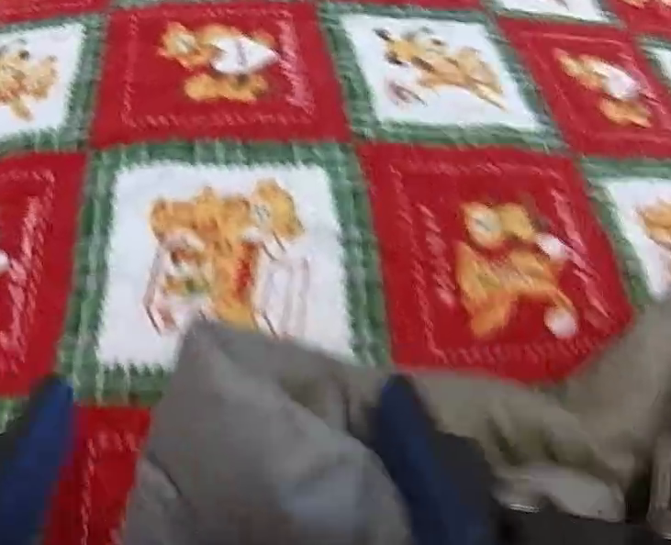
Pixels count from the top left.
Q1. Pick the farther one: the spot at x=466, y=86 or the spot at x=208, y=215.
A1. spot at x=466, y=86

Q2. Where along the depth axis is the spot at x=136, y=27, counting from the camera (mm)? A rough figure will do.
A2. 216

Q3. What is the distance between the camera and the spot at x=262, y=103 (mm)? A rough figure will do.
A3. 201

Q4. Distance of the spot at x=100, y=340 from the lens (mm)? A rough figure will do.
A4. 149

Q5. What's the depth of the spot at x=475, y=518 in this frame (mm)? A rough figure will do.
A5. 78

Q6. For this image, determine the depth of the spot at x=442, y=328. Use mm. A rough figure will do.
A6. 169

